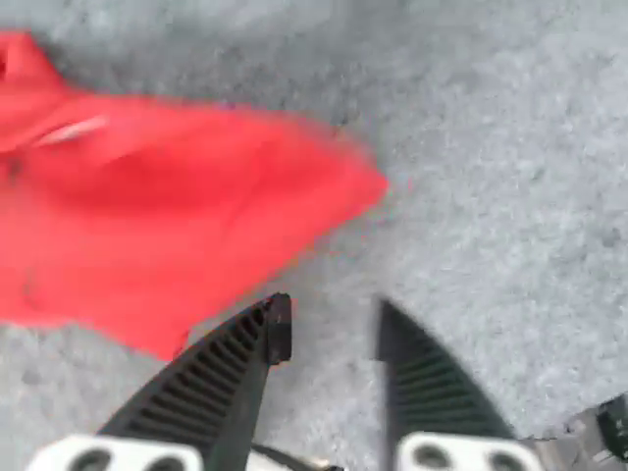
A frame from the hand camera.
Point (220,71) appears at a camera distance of 235 mm.
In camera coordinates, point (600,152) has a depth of 254 mm.
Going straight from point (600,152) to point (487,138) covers 67 mm.
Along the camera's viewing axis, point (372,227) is 256 mm out.
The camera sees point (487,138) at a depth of 250 mm.
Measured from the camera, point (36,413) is 270 mm away.
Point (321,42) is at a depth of 235 mm.
